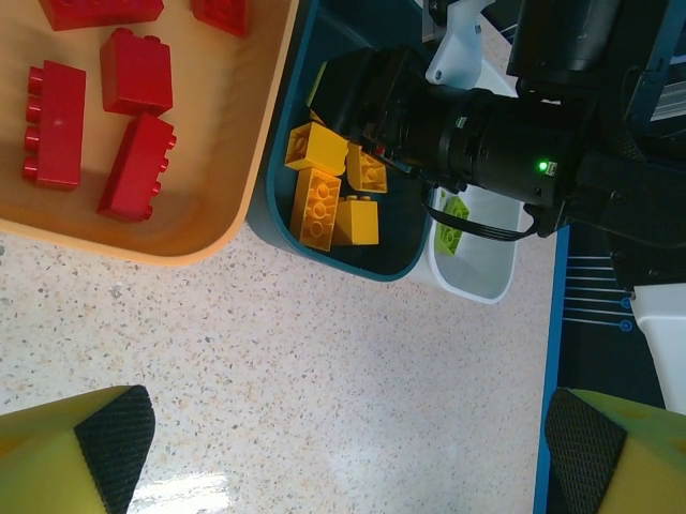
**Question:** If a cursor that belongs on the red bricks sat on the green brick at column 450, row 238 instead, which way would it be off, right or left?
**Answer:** right

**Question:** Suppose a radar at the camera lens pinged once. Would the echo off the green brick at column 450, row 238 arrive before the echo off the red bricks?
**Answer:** no

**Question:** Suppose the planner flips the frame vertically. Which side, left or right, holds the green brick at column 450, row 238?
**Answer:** right

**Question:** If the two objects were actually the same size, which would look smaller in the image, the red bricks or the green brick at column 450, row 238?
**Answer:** the green brick

